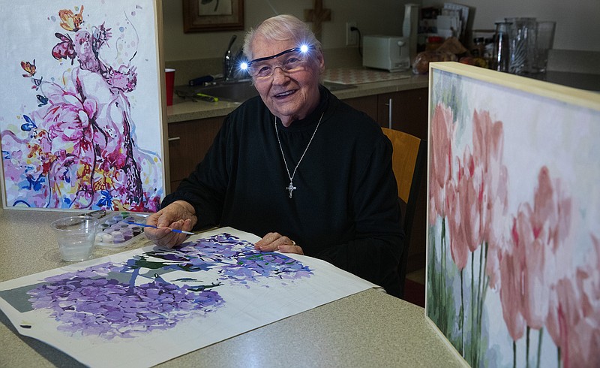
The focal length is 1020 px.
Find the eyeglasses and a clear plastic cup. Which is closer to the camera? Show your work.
Eyeglasses: at (280, 61), depth ≈ 241.6 cm
Clear plastic cup: at (75, 236), depth ≈ 212.4 cm
Depths: 212.4 < 241.6
Answer: clear plastic cup
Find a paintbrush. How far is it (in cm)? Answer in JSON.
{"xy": [157, 227], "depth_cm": 217.5}
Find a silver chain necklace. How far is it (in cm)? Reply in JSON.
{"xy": [285, 162], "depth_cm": 249.7}
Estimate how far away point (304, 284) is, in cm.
198.3
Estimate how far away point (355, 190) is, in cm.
241.8
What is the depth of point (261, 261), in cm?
209.2
